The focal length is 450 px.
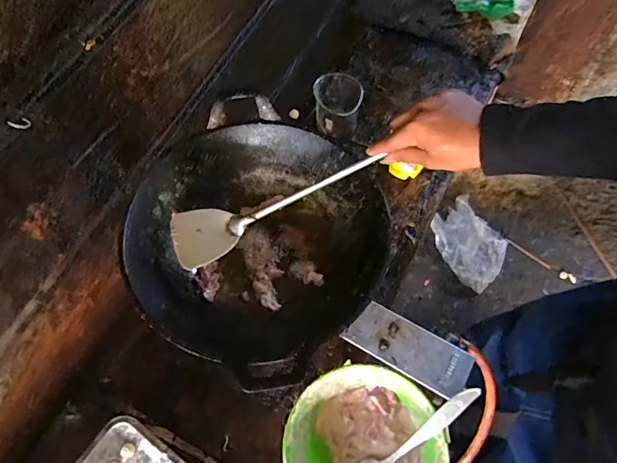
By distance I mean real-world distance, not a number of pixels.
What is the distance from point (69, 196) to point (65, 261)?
11.7 centimetres

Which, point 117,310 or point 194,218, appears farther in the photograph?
point 117,310

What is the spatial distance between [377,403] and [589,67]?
1.584m

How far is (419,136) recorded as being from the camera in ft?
1.500

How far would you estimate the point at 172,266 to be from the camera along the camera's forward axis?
0.708m

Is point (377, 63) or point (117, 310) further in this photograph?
point (377, 63)

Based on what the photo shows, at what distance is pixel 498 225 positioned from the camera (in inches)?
60.37

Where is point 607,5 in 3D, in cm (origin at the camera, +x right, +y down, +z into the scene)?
(92.8, -70.0, 137.7)

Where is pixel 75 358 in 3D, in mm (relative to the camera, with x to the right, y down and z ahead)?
(-426, 232, 817)

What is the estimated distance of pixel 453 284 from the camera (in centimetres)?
147.6

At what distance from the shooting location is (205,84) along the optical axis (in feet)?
2.926

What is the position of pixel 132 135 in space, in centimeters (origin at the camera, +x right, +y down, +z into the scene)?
(-29.3, -16.0, 74.6)

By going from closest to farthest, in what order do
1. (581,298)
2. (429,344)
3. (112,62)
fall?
(581,298), (112,62), (429,344)

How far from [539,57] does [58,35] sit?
1.569m

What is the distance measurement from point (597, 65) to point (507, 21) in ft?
1.943

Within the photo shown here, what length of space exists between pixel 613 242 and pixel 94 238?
1.590m

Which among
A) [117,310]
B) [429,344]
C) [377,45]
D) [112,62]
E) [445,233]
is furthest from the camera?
[445,233]

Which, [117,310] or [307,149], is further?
[117,310]

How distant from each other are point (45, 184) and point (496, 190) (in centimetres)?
134.7

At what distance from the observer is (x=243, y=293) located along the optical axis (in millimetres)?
704

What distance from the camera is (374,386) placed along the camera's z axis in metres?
0.448

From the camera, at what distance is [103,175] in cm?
71.6

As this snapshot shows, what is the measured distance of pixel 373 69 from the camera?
1.135m
